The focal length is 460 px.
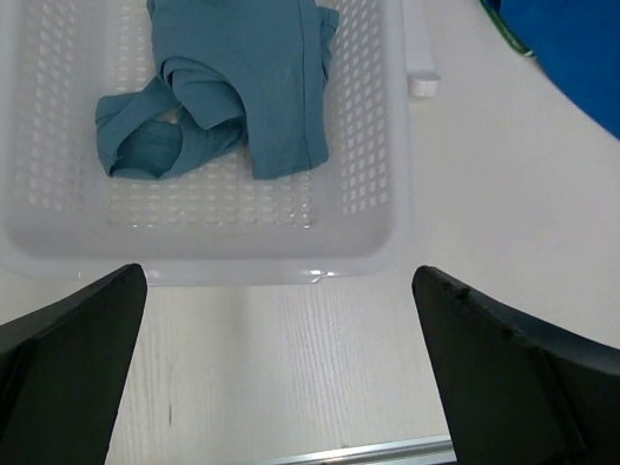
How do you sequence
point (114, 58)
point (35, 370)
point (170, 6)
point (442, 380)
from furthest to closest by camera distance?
point (114, 58)
point (170, 6)
point (442, 380)
point (35, 370)

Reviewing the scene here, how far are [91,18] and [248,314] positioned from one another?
0.283 metres

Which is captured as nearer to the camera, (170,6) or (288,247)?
(170,6)

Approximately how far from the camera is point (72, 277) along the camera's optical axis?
264mm

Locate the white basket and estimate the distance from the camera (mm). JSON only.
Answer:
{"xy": [193, 266], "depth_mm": 273}

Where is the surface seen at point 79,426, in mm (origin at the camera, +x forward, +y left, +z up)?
(100, 51, -43)

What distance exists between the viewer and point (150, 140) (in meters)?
0.362

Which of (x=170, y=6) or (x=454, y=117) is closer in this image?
(x=170, y=6)

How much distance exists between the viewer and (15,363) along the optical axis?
7.7 centimetres

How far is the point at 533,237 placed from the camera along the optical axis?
431mm

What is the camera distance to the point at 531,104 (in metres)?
0.449

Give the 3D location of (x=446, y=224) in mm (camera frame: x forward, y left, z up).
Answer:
(417, -122, 8)

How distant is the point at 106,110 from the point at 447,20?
1.078 feet

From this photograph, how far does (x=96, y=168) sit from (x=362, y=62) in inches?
8.97

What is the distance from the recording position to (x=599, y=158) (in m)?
0.455

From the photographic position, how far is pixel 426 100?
1.410 ft

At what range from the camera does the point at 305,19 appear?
0.354m

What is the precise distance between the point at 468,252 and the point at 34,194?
349 mm
